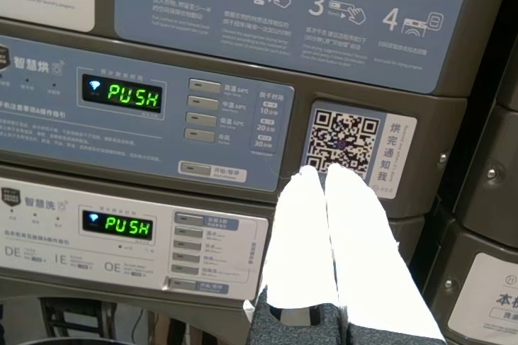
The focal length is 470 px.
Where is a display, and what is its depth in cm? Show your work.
Pixel: (111, 91)
Opposite edges: (82, 86), (161, 100)
Apparent size = √((161 - 82)² + (100 - 86)²) = 80 px
Real size ≈ 7.0 cm
Depth = focal length × real size / apparent size = 470 × 7.0 / 80 = 41.1 cm
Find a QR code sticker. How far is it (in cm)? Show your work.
Pixel: (344, 132)
Opposite edges: (310, 137), (372, 150)
Apparent size = √((372 - 310)² + (150 - 137)²) = 63 px
Real size ≈ 6.2 cm
Depth = focal length × real size / apparent size = 470 × 6.2 / 63 = 46.3 cm
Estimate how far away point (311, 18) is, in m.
0.387
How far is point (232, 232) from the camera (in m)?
0.474
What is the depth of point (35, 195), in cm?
45.2
